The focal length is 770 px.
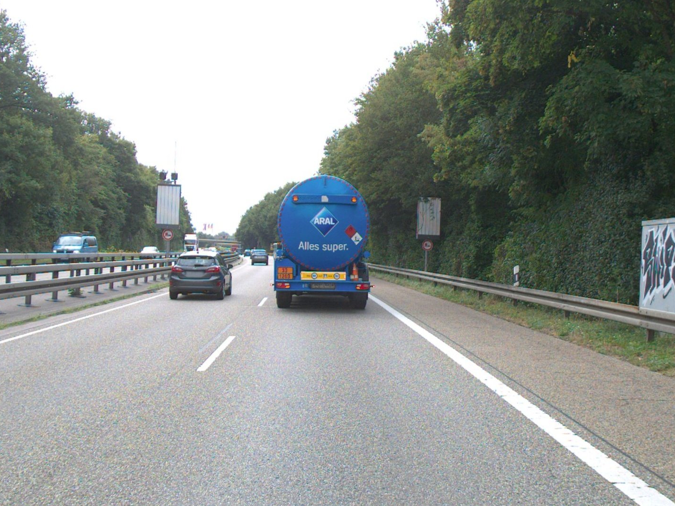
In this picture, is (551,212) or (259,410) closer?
(259,410)

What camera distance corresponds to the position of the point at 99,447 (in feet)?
19.3

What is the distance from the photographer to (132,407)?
750 cm

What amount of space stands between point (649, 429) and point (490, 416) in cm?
140

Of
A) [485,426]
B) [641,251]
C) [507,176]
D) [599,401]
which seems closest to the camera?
[485,426]

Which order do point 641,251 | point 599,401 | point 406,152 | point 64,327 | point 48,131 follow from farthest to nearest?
point 48,131
point 406,152
point 641,251
point 64,327
point 599,401

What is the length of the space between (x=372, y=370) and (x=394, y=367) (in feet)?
1.18

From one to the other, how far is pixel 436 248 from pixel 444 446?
129 feet

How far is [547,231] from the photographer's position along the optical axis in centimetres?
2295

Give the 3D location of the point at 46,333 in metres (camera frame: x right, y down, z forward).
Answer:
(-5.28, 1.40, 13.88)

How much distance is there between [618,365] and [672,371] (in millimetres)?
750

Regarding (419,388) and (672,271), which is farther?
(672,271)

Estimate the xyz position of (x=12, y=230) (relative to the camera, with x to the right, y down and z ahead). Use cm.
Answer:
(-2756, -185, 6487)

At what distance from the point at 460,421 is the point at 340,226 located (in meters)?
12.1

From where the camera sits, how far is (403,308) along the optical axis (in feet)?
71.3

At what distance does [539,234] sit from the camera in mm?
24343

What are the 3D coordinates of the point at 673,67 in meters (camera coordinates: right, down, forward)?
(7.35, -3.88, 16.74)

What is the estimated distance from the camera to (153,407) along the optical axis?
7.50 m

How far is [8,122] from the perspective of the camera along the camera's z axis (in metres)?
60.0

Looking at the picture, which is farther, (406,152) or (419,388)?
(406,152)

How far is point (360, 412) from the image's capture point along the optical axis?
7418mm

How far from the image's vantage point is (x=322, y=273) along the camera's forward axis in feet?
70.2

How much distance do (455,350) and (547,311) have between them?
830 centimetres
